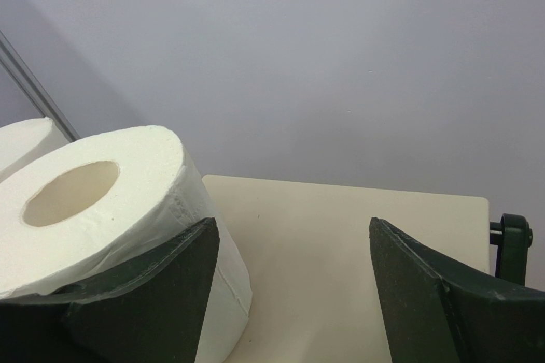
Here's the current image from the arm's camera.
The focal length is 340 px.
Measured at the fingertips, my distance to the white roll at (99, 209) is 77 millimeters.
